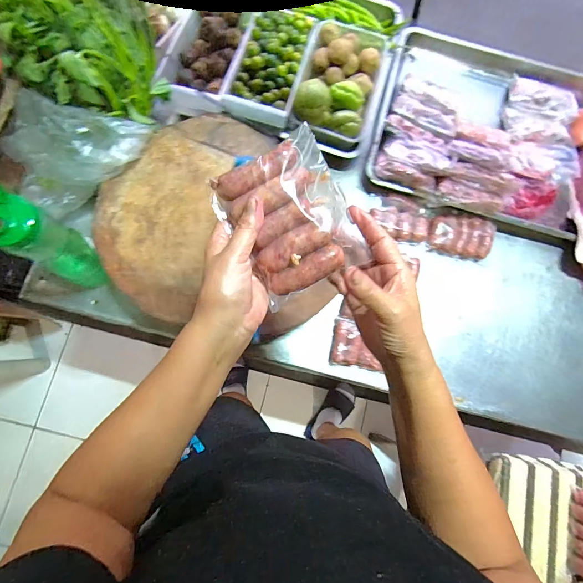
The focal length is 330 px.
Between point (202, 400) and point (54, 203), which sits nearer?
point (202, 400)

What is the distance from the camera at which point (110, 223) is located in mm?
575

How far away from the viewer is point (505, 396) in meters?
0.671

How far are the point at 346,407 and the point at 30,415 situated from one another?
46.18 inches

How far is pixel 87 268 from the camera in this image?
2.077ft

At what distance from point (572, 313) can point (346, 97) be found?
646 millimetres

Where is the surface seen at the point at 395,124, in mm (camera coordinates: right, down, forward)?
(215, -343, 682)

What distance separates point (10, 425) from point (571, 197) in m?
1.866

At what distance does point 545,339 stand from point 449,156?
430 mm

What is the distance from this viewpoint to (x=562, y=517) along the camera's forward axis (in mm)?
571

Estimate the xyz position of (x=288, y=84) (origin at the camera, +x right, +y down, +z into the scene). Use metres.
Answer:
(-0.006, -0.409, 0.654)

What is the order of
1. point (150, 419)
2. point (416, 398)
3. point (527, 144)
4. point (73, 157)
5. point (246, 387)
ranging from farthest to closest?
point (246, 387), point (527, 144), point (73, 157), point (416, 398), point (150, 419)

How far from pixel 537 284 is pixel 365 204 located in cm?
40.3

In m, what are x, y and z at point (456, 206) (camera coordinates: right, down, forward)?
(0.350, -0.179, 0.701)

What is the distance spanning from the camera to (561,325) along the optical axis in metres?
0.695

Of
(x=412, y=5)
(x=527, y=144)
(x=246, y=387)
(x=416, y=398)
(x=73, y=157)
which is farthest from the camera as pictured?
(x=412, y=5)

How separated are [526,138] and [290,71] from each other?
520 millimetres

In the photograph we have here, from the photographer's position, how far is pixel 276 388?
4.165 ft

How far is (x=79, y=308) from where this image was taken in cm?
65.2

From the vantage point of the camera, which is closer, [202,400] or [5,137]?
[202,400]

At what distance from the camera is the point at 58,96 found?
525 millimetres

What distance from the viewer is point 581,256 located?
675 millimetres

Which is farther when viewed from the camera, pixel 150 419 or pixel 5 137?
pixel 5 137
